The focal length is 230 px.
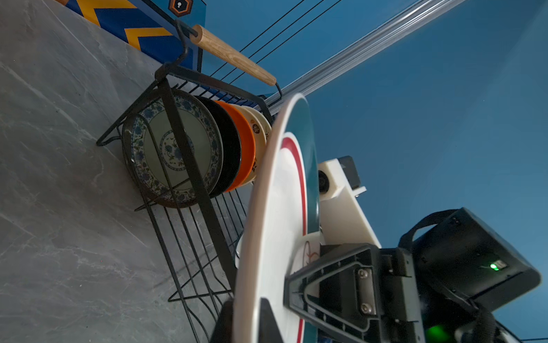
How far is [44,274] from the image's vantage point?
0.653 ft

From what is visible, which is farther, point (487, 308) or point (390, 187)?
point (390, 187)

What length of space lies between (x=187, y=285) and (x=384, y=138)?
2.068 feet

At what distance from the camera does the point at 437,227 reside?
234mm

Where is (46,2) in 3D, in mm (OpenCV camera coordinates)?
(-325, -225, 301)

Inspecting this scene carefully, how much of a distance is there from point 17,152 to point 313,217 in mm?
309

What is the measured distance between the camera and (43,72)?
0.866ft

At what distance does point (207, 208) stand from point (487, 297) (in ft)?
0.802

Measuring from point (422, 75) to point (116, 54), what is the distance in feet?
2.422

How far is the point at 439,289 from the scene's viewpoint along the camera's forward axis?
8.56 inches

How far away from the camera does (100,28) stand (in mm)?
374

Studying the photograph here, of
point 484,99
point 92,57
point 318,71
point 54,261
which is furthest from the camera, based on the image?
point 318,71

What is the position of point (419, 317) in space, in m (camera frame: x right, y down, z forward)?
(0.102, 0.097, 0.177)

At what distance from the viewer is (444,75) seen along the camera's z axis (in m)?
0.674

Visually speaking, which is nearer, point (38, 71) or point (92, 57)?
point (38, 71)

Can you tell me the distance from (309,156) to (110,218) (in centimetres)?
25.9

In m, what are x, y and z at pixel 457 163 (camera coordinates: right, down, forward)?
(0.446, -0.017, 0.643)

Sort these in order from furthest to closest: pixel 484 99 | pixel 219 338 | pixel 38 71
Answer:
1. pixel 484 99
2. pixel 38 71
3. pixel 219 338

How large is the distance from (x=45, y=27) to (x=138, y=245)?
305mm

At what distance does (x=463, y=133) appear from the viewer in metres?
0.645

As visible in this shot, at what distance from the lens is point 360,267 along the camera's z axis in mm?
183

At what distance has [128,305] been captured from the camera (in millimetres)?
257

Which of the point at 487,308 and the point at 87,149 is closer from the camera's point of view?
the point at 487,308
